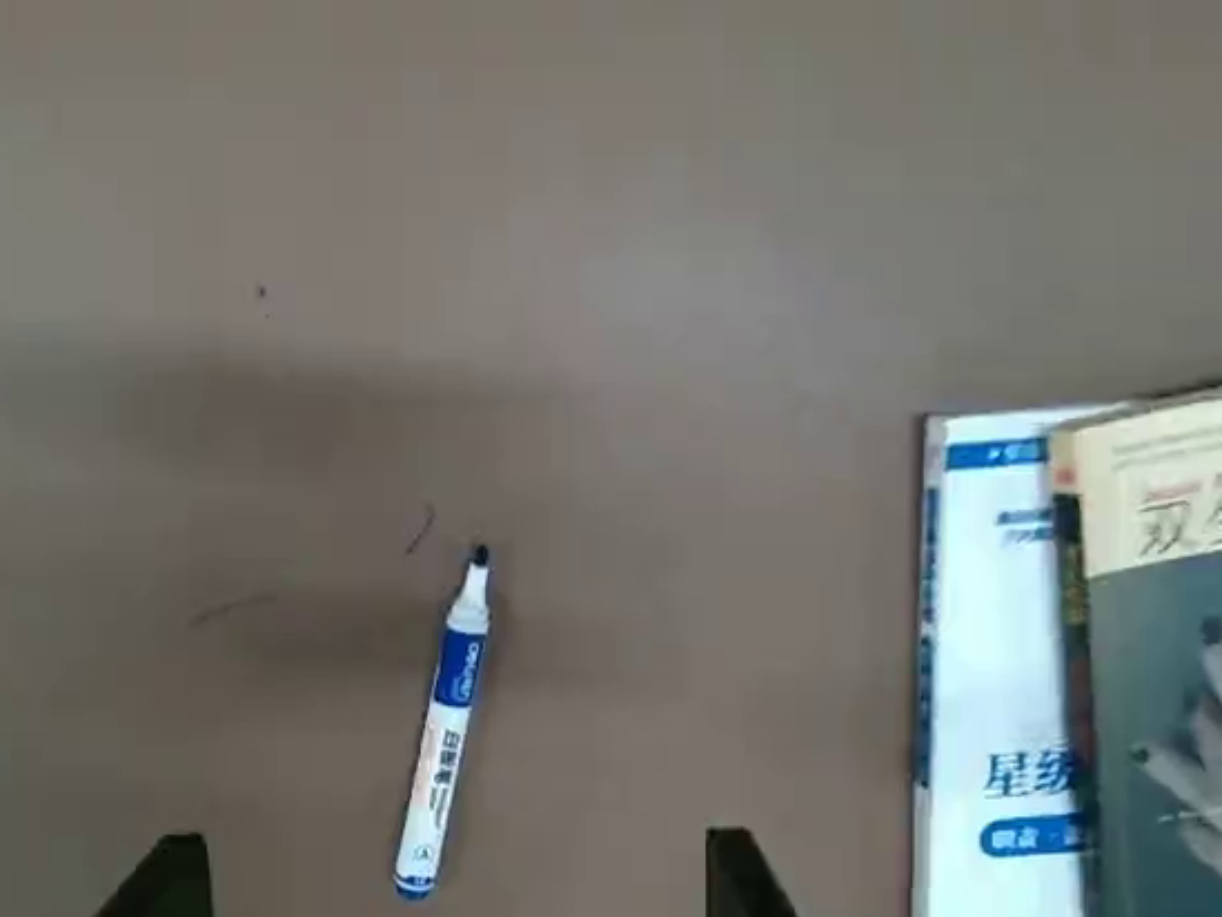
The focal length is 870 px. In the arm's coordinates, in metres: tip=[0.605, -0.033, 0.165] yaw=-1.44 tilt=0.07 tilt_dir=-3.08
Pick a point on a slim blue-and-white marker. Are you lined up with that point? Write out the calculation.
Slim blue-and-white marker: at (468, 622)
Spot straight below the gripper: (491, 611)
Gap right in the picture ≈ -0.007 m
Gap up in the picture ≈ -0.003 m
Picture right, in the arm's axes = (cos(yaw), sin(yaw)) = (cos(-1.44), sin(-1.44)) = (0.130, -0.991)
Picture up, in the arm's axes = (-sin(yaw), cos(yaw)) = (0.991, 0.130)
Move = gap right * picture right + gap up * picture up = -0.007 * (0.130, -0.991) + (-0.003) * (0.991, 0.130) = (-0.004, 0.007) m
New position = tip + move = (0.605, -0.033) + (-0.004, 0.007) = (0.601, -0.026) m
Distance to move = sqrt((-0.004)^2 + 0.007^2) = 0.008 m
Lined up (within 0.02 m)? 0.008 < 0.02, so yes
